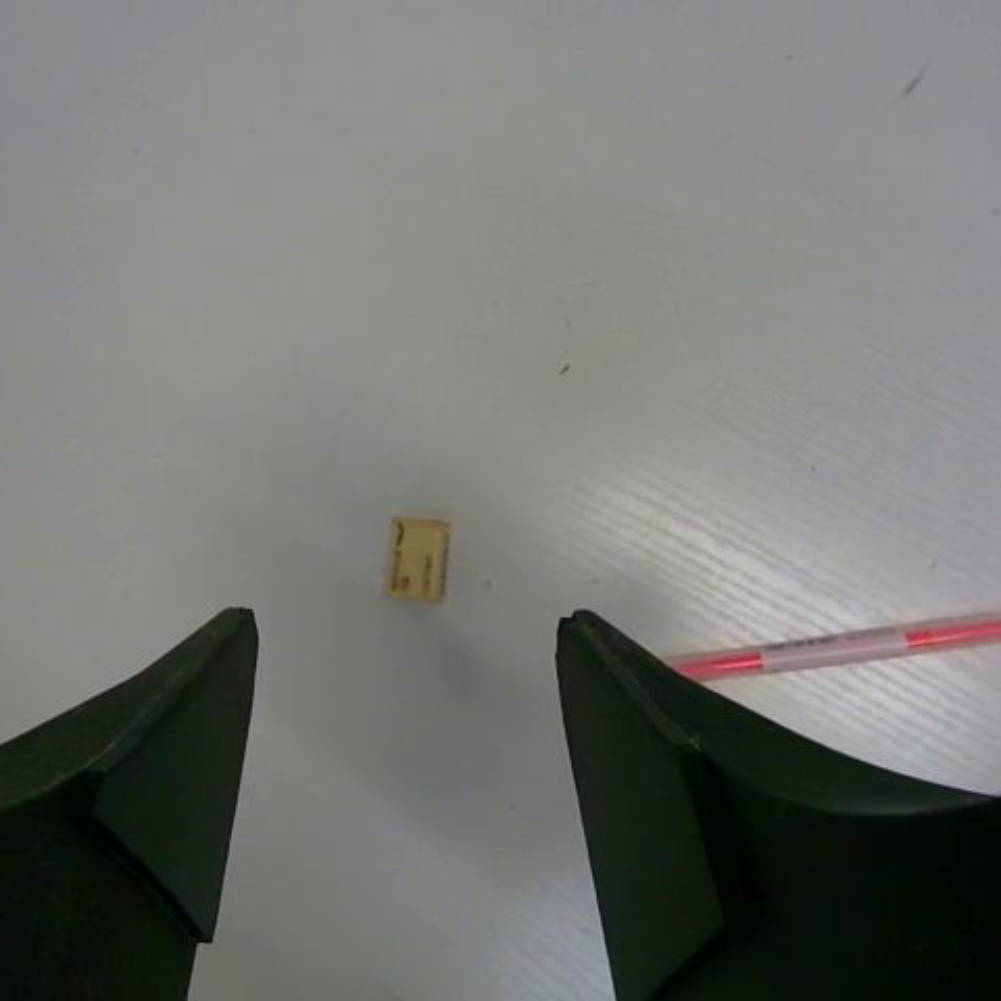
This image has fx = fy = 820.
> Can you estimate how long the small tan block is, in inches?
Taking its longest dimension, the small tan block measures about 1.3 inches.
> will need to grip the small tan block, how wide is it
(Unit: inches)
For the small tan block, the width is 0.9 inches.
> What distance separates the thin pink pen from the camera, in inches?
The thin pink pen sits 11.3 inches from the camera.
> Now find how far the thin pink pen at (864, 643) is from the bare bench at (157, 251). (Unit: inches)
Between the bare bench and the thin pink pen, the distance is 13.3 inches.
